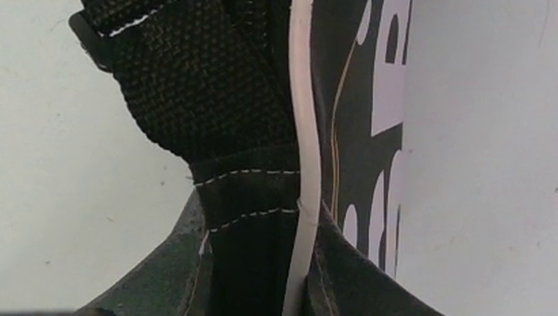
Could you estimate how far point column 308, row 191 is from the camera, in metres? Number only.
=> 0.091
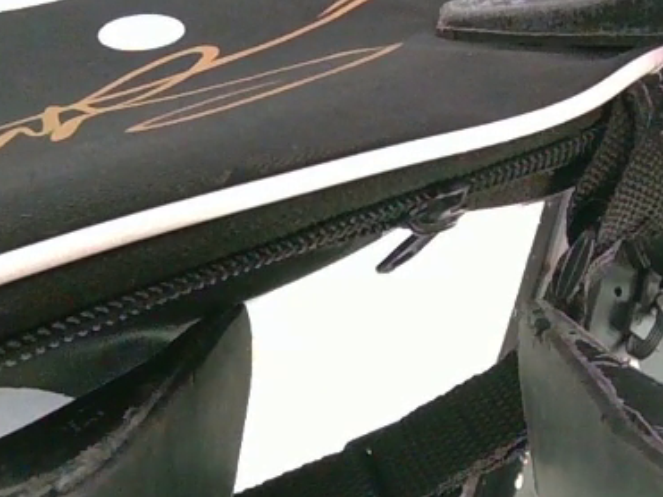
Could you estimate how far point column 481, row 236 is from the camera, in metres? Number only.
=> 0.374
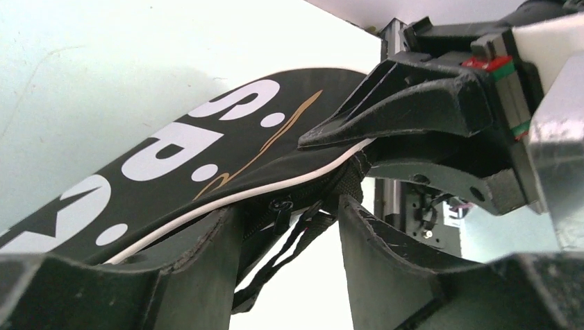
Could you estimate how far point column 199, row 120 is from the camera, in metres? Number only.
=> 0.275
